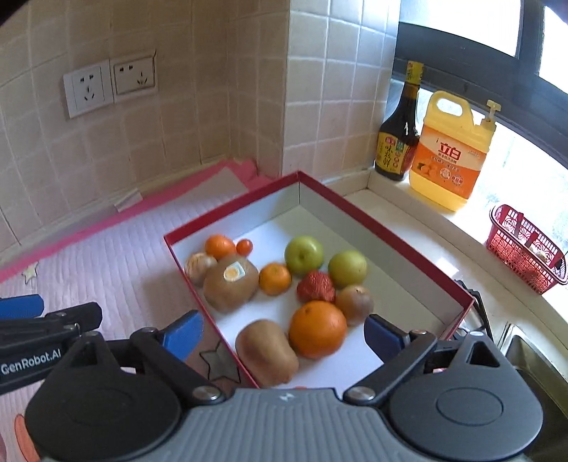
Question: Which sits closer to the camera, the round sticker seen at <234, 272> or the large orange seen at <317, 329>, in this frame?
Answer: the large orange

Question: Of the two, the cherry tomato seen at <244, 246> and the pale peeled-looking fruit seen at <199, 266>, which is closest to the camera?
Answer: the pale peeled-looking fruit

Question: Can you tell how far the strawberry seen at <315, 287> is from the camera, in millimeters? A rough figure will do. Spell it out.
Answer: two hundred eighty-two millimetres

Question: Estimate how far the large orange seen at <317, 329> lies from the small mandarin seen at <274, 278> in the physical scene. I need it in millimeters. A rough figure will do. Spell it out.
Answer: eighty-nine millimetres

